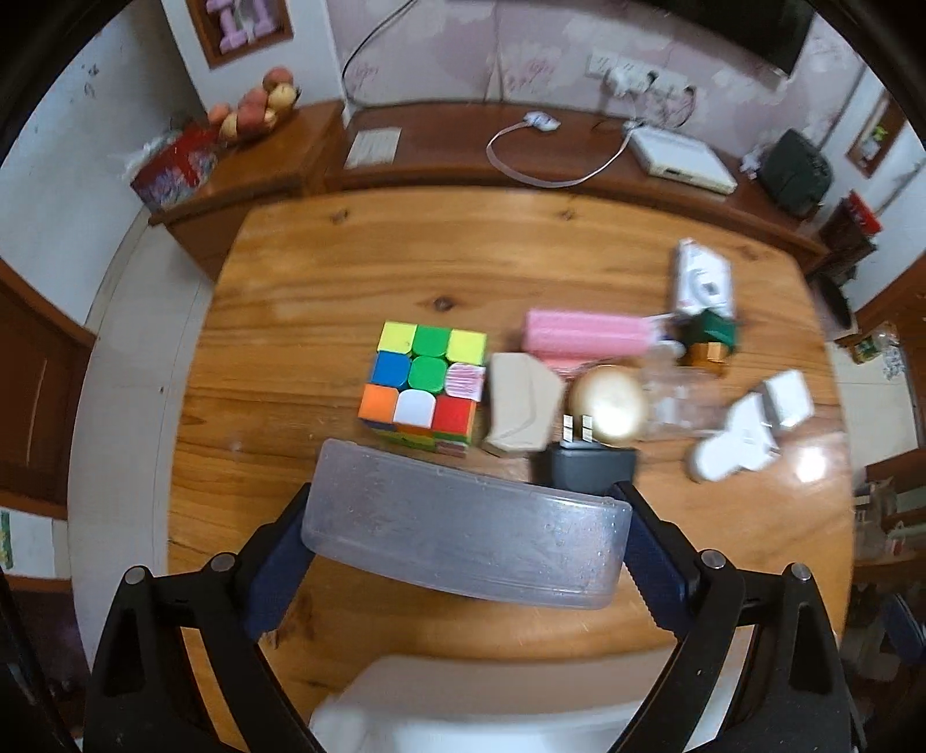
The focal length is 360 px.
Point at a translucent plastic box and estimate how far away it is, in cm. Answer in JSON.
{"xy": [469, 539], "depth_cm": 8.6}
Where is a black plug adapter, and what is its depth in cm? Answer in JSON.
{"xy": [588, 467], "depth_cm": 18.5}
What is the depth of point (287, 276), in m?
0.256
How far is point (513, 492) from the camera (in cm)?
9.0
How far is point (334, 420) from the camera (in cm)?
21.8
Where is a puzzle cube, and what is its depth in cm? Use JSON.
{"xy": [426, 386], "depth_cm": 16.9}
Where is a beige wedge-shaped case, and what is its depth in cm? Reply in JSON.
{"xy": [521, 412], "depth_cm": 19.6}
